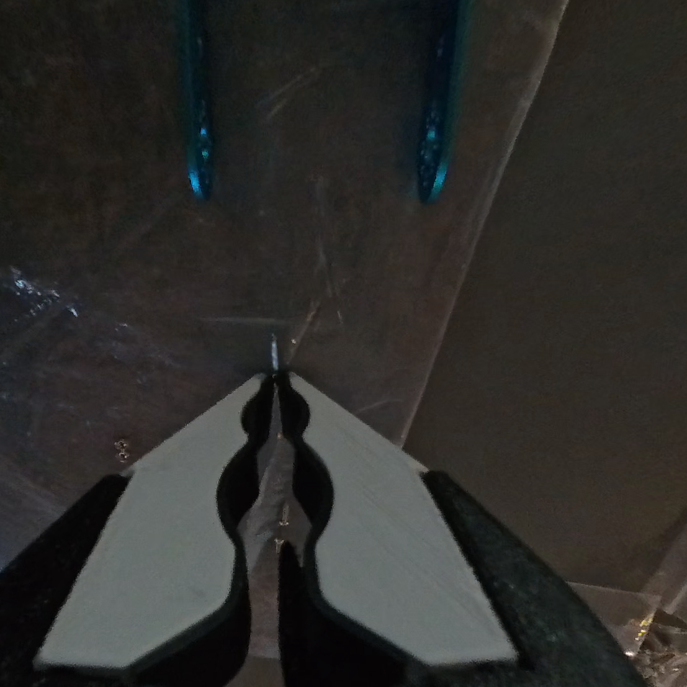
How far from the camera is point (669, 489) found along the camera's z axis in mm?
172

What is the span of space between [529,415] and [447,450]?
27mm

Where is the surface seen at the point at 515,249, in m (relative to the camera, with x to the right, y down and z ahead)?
(0.045, -0.023, 0.150)

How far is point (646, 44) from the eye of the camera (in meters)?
0.140

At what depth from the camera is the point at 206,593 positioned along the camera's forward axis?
6.5 centimetres

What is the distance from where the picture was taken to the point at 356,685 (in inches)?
2.54

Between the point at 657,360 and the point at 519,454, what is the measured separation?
0.046m

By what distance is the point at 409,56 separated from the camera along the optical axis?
0.136 meters

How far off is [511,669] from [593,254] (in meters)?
0.120

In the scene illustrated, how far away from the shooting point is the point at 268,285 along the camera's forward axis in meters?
0.146

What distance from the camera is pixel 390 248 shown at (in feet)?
0.482

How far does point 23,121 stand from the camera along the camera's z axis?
13.1 cm

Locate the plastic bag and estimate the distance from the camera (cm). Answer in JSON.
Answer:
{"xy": [9, 156], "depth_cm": 13.3}

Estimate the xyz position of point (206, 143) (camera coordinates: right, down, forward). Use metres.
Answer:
(-0.035, -0.047, 0.129)

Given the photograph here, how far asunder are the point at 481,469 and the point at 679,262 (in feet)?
0.254
